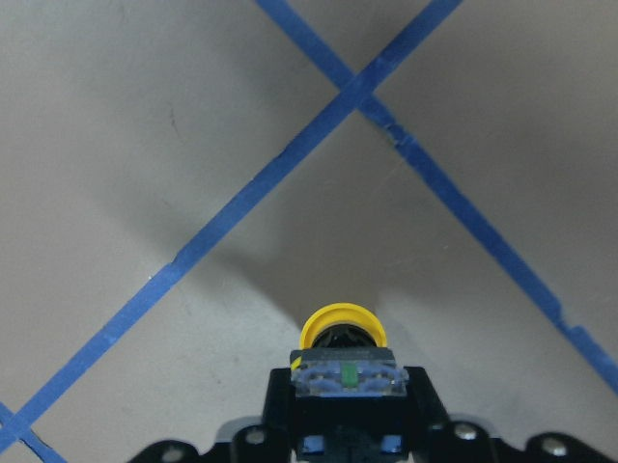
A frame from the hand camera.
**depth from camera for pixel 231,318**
Pixel 231,318 is at a depth of 23.0 centimetres.

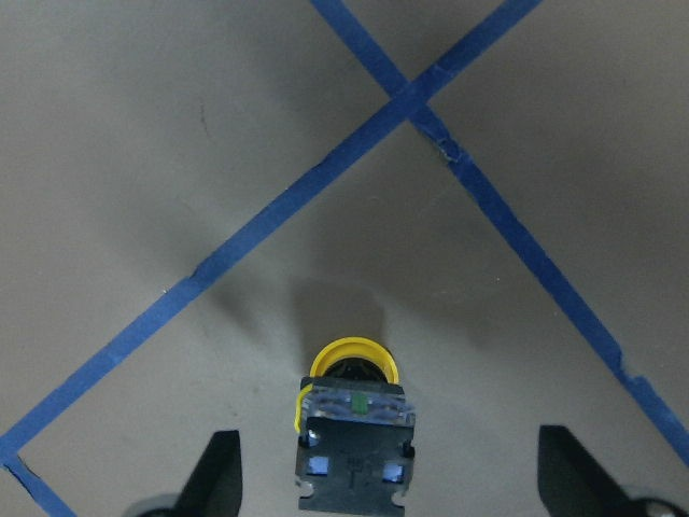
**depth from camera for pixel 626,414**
Pixel 626,414 is at a depth of 23.1 centimetres.

